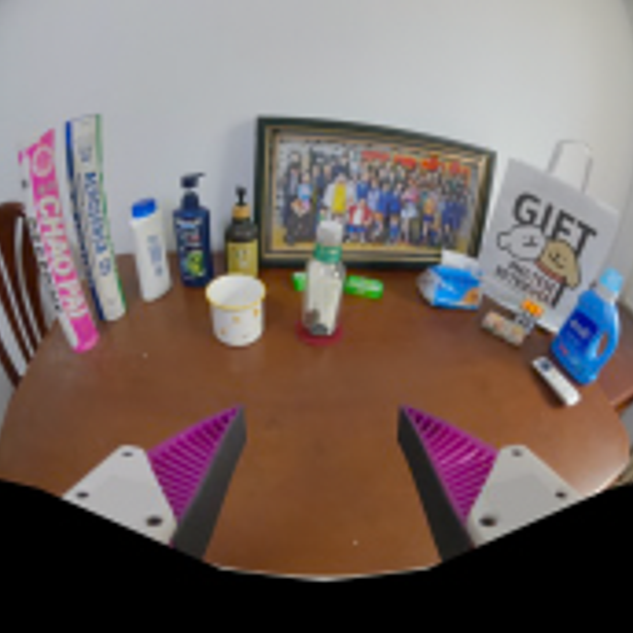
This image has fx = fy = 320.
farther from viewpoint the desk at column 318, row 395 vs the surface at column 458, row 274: surface at column 458, row 274
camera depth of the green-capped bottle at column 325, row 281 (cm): 48.7
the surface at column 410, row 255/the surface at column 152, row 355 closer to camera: surface at column 152, row 355
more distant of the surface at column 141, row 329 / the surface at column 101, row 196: surface at column 141, row 329
